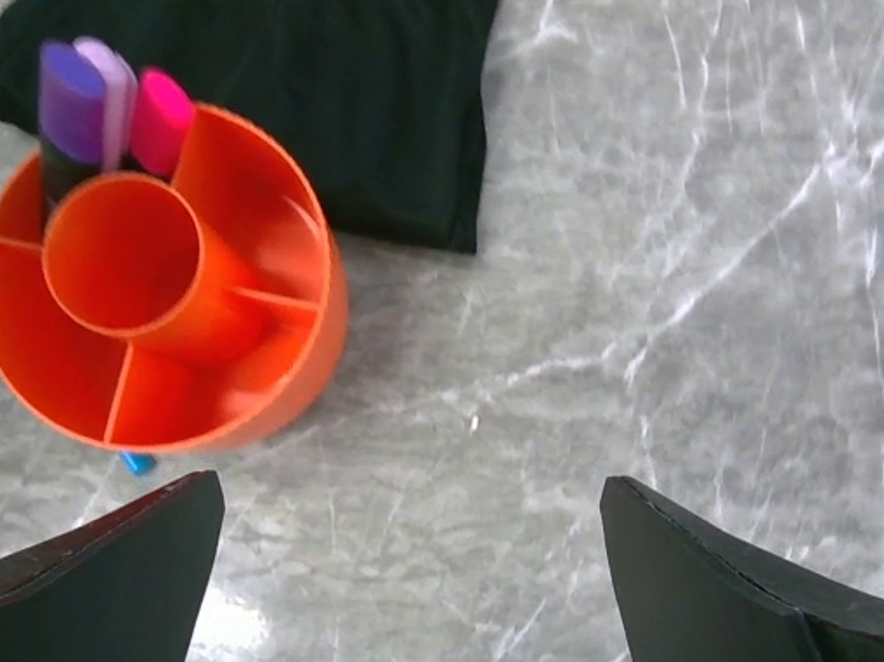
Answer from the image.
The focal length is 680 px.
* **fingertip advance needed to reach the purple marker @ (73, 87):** 15 cm.
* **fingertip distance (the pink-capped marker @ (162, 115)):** 20 cm.
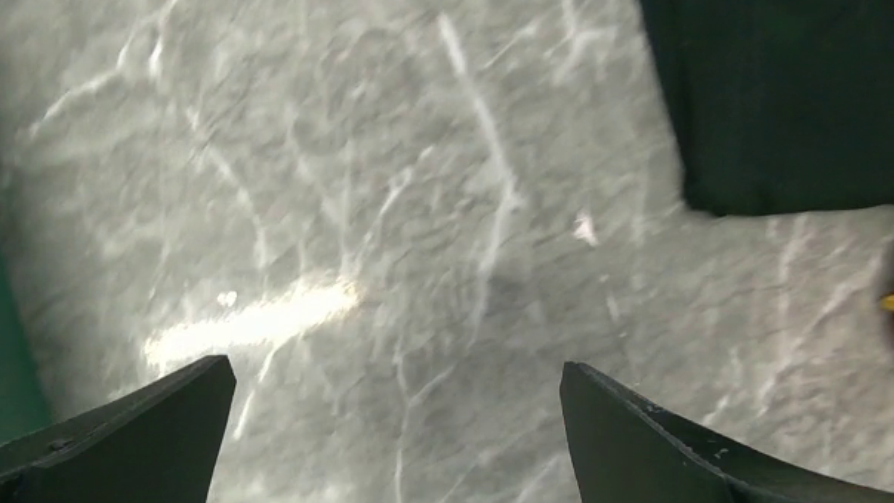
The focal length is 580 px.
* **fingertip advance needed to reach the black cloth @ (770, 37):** 19 cm.
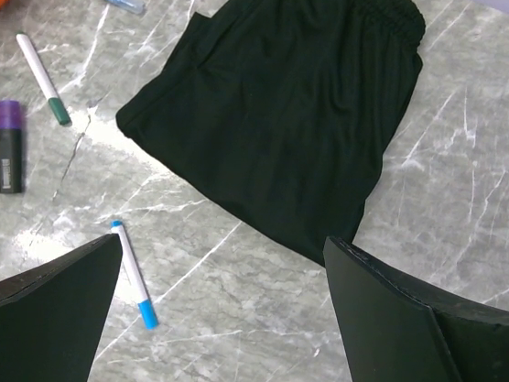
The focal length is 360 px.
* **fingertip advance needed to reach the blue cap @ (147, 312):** 7 cm.
